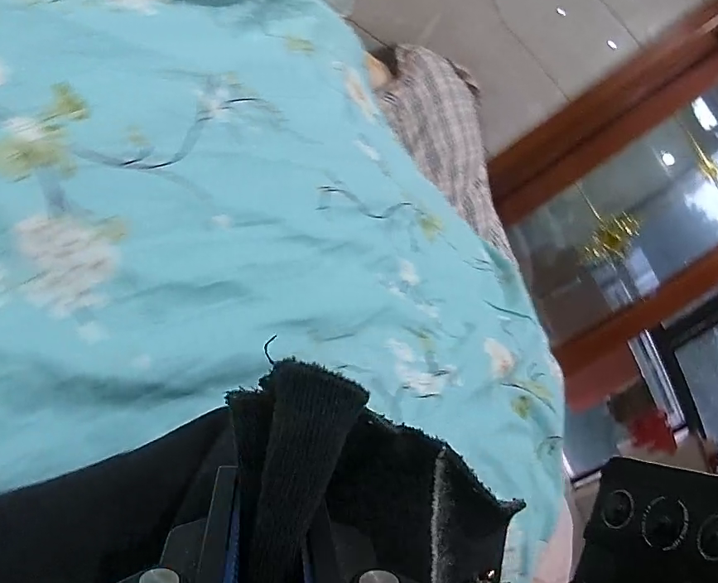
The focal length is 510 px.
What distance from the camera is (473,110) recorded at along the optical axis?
1.571 metres

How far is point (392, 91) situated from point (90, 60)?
1.224m

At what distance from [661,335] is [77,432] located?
3.154 meters

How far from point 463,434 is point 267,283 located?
21.4 cm

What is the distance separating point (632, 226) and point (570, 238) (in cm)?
33.6

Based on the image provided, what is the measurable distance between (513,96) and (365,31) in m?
0.693

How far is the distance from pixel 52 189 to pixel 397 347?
0.845 ft

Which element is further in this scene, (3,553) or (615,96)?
(615,96)

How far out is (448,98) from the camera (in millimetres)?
1458

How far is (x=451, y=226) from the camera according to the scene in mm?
658

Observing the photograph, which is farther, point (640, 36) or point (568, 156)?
point (568, 156)

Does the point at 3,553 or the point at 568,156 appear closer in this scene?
the point at 3,553

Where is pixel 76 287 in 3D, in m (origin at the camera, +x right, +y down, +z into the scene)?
(-0.118, -0.004, 0.191)

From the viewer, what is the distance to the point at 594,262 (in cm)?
241.7

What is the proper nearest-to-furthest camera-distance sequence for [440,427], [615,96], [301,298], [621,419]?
[301,298]
[440,427]
[615,96]
[621,419]

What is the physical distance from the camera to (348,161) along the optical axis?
0.478 meters

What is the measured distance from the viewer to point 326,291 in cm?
33.5

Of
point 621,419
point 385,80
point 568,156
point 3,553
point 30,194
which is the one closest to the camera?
point 3,553

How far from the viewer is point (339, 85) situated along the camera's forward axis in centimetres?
59.6

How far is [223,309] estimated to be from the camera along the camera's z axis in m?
0.250

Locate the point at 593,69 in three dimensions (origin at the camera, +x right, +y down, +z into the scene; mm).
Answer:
(872, -811, 1589)

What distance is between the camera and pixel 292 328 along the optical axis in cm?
28.6

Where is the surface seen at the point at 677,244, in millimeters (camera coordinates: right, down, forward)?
(1536, -266, 2100)
